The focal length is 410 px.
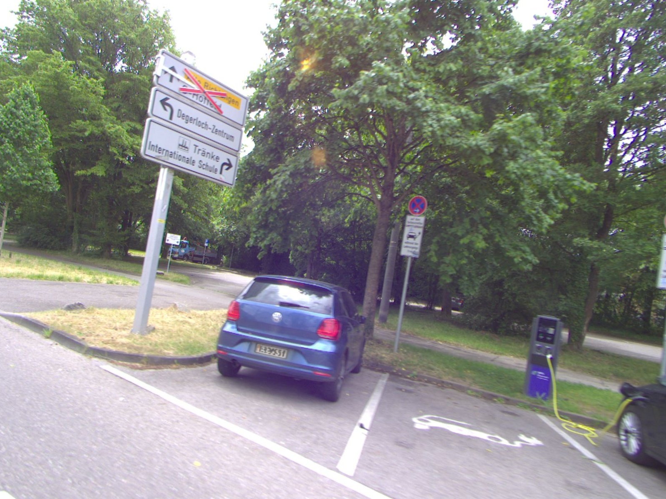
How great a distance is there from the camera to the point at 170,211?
35.8m

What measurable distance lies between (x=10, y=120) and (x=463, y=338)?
1825cm

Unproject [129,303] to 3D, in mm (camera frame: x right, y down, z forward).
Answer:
(-5141, 1323, 10061)

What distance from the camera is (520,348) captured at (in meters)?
13.7

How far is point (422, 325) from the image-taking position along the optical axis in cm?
1629

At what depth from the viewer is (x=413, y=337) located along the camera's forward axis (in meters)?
13.3

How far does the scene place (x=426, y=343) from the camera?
483 inches

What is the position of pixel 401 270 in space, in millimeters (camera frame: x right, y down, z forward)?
(3820, 1150, 23217)

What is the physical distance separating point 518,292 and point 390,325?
4557mm

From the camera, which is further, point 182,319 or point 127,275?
point 127,275

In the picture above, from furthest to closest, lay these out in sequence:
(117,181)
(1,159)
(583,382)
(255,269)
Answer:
(255,269) > (117,181) > (1,159) > (583,382)

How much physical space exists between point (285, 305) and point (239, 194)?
14.7 feet

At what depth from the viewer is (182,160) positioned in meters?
6.44

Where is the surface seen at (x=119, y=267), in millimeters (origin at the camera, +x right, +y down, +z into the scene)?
(-11800, 956, 21980)

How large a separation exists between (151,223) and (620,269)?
1388 inches

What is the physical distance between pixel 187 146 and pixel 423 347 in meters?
7.19

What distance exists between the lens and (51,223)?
27640 mm

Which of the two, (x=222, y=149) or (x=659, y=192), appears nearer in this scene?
(x=222, y=149)

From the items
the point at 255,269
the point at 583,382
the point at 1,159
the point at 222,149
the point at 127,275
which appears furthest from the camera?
the point at 255,269

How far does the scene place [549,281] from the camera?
1433 centimetres

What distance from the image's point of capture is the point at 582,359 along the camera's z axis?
43.3 ft

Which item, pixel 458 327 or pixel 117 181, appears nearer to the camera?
pixel 458 327

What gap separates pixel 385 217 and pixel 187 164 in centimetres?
502
